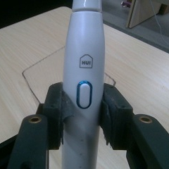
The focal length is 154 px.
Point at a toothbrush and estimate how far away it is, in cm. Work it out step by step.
Location: (84, 74)
Edge pixels: (62, 83), (103, 85)
Span in pixels = √((103 − 62)² + (85 − 83)²) = 41 px
Real span ≈ 2.4 cm
Depth = focal length × real span ÷ span in pixels = 154 × 2.4 ÷ 41 = 9.0 cm
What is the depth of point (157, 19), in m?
1.755
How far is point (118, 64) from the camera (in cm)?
39.0
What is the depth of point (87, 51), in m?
0.081
